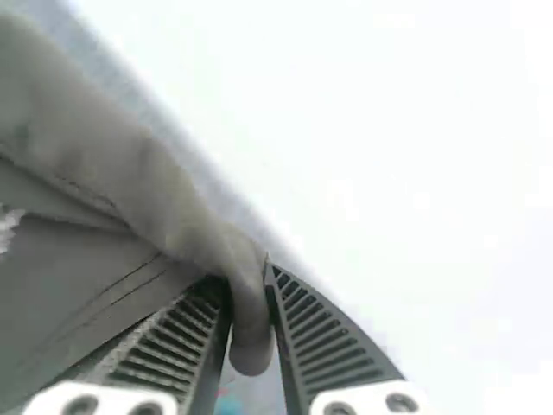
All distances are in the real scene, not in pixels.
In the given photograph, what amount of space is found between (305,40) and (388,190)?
0.710ft

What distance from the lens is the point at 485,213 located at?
493 mm

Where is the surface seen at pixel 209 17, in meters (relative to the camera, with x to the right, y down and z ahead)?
(-0.085, -0.245, 0.516)

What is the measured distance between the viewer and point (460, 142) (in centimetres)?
48.2

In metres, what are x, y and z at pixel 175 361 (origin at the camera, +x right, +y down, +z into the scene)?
(-0.022, 0.035, 0.088)

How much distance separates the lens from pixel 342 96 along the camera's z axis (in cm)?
49.6

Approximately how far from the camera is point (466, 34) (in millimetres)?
458

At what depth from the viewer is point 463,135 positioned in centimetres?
48.0

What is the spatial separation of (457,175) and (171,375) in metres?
0.484

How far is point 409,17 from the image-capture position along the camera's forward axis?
18.40 inches

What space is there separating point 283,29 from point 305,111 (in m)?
0.104

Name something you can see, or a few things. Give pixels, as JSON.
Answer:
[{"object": "shirt", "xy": [130, 189]}]

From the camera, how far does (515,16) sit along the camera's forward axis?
44.4 centimetres

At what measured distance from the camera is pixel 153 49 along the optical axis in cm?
54.1

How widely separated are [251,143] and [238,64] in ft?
0.343
